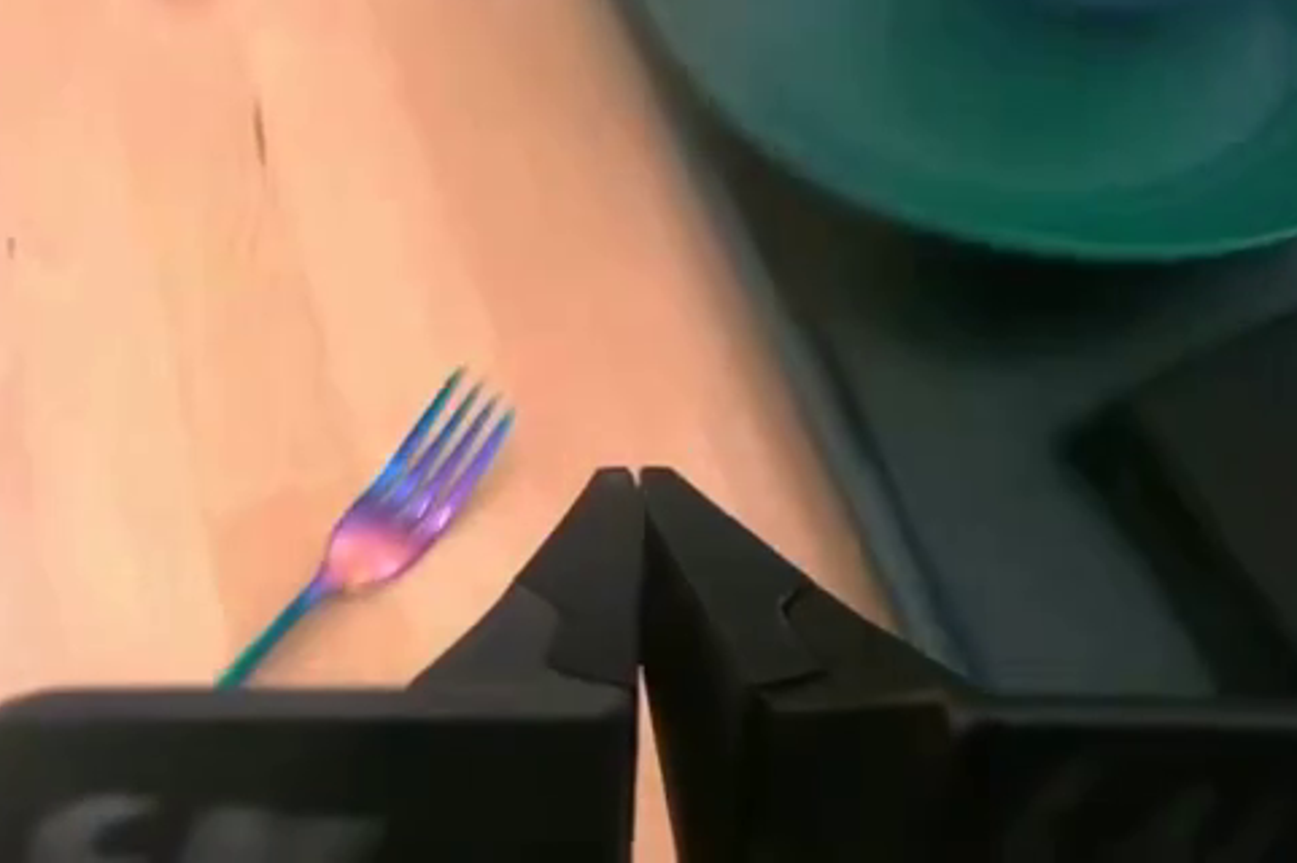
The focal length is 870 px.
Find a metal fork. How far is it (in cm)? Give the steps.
Position in the image: (386, 529)
Opposite edges: (335, 525), (399, 574)
Apparent span = √((399 − 335)² + (574 − 525)²) = 81 px
Physical span ≈ 2.3 cm
Distance = focal length × physical span / apparent span = 870 × 2.3 / 81 = 24.7 cm
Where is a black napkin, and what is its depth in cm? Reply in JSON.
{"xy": [1249, 459], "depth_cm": 21.4}
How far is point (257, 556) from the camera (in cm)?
23.6
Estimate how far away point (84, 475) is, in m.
0.248
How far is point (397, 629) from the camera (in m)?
0.226
